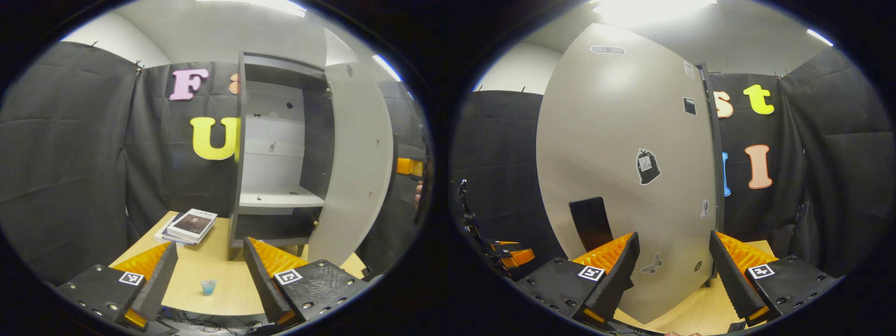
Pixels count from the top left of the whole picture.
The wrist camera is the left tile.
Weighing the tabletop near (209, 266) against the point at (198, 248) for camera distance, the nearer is the tabletop near (209, 266).
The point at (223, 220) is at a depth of 96.4 centimetres.
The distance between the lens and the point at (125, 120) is 90.9 centimetres.
